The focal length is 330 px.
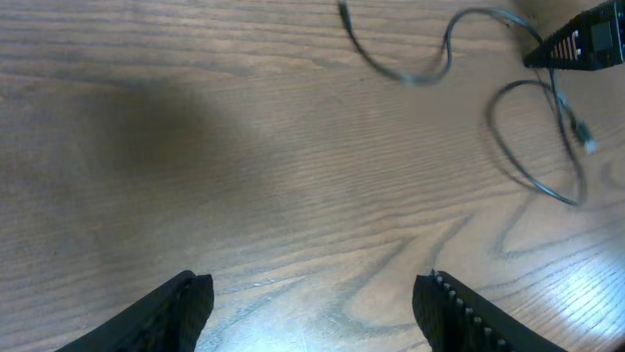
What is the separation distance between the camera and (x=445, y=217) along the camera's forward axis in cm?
32.3

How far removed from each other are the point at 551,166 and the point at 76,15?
0.514 m

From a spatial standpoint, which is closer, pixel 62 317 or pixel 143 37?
pixel 62 317

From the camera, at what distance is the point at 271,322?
245 mm

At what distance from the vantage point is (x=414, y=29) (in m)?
0.376

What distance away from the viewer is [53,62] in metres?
0.239

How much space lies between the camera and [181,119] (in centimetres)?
26.0

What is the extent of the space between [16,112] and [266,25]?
20.8 centimetres

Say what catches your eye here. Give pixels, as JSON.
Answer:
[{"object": "cable", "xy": [532, 174]}]

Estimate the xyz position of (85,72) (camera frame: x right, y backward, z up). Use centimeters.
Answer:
(-17.1, -24.5, 7.8)

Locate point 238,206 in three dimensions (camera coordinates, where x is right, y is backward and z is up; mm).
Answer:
(-58, -258, -24)

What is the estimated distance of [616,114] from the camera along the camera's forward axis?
1.559 ft

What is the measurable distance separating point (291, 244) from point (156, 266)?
0.100m

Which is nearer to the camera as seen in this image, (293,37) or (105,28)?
(105,28)

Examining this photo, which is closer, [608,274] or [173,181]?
[173,181]

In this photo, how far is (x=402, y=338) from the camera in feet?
0.906

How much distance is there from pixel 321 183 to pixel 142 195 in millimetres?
141

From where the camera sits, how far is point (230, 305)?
0.238 meters
